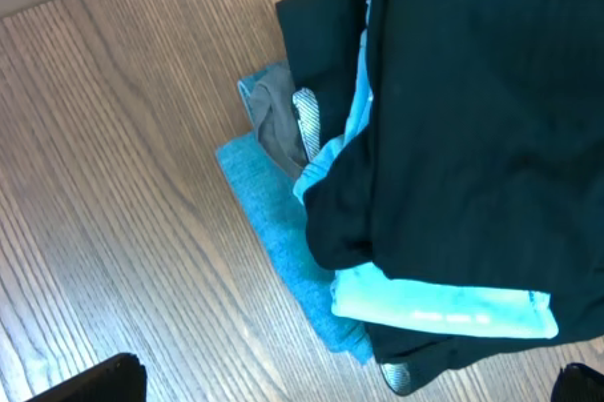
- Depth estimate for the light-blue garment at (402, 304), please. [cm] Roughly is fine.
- Its depth is about 28 centimeters.
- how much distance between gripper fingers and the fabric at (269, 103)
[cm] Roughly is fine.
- About 25 centimeters.
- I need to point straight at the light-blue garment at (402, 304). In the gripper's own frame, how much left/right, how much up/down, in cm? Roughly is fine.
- Go 3 centimeters right and 9 centimeters down.
